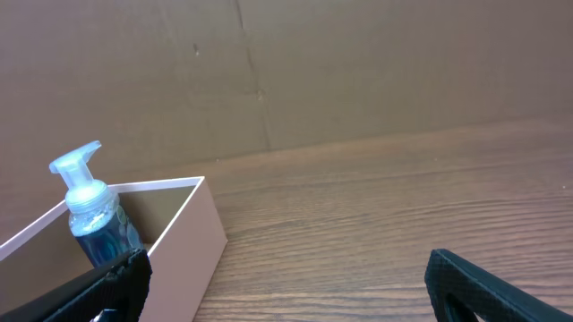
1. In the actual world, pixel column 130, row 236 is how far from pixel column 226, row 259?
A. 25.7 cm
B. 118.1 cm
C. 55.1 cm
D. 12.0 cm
D
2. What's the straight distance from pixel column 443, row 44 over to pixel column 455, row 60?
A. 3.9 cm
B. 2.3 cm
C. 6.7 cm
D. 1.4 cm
A
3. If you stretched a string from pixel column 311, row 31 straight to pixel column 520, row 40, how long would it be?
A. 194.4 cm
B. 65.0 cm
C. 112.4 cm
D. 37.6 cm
D
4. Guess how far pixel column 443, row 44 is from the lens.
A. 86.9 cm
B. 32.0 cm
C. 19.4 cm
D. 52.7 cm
D
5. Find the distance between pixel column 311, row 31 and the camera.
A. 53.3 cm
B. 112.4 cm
A
